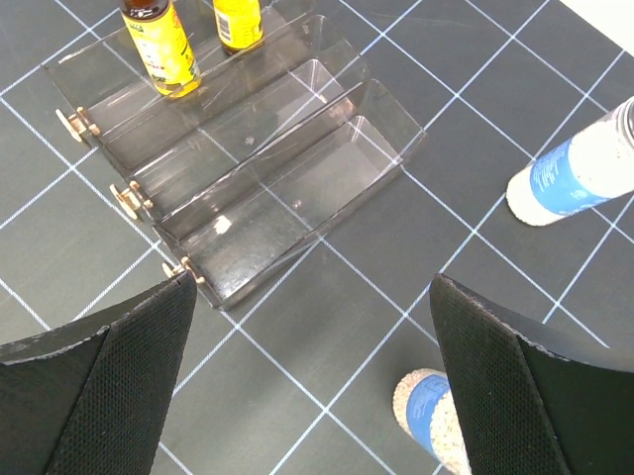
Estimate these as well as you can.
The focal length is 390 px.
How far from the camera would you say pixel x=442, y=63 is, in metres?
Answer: 0.417 m
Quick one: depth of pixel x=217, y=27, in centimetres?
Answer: 36.9 cm
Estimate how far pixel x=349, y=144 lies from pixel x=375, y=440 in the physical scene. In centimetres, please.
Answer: 27.1 cm
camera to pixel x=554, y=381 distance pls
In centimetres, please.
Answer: 7.2 cm
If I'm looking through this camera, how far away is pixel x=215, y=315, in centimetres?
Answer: 33.8 cm
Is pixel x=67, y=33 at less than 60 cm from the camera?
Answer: Yep
